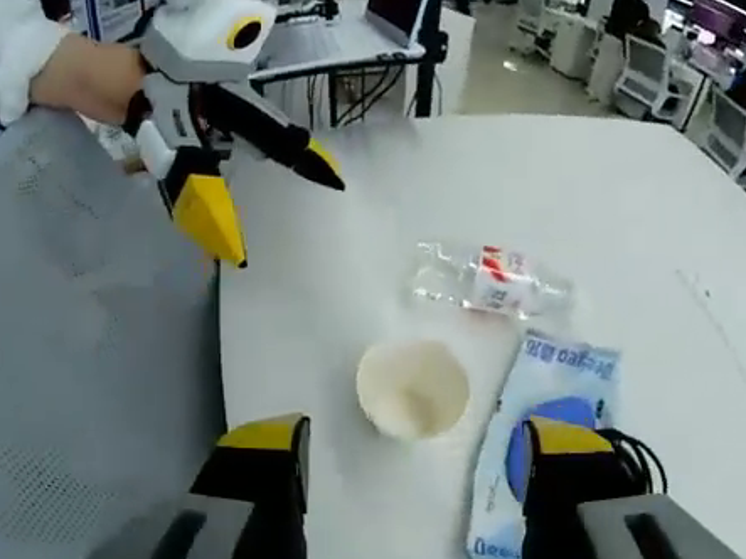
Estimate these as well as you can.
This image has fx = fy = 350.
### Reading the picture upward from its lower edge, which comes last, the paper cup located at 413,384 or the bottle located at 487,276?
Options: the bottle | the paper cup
the bottle

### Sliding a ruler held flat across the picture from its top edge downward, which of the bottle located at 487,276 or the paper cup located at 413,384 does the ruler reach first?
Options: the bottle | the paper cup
the bottle

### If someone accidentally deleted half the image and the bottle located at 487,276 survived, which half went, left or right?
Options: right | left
left

